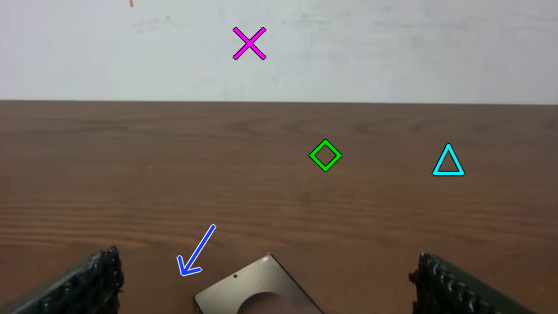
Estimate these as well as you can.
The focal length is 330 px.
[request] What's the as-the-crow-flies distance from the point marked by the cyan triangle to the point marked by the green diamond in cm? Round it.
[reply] They're about 17 centimeters apart.
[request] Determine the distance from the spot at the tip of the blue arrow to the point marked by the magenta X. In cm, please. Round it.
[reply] Estimated: 40 centimeters.
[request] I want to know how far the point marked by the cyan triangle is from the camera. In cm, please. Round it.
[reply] It's roughly 46 centimeters from the lens.
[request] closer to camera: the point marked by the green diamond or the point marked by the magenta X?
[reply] It's the point marked by the green diamond.
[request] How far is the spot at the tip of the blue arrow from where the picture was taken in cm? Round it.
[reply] Around 29 centimeters.
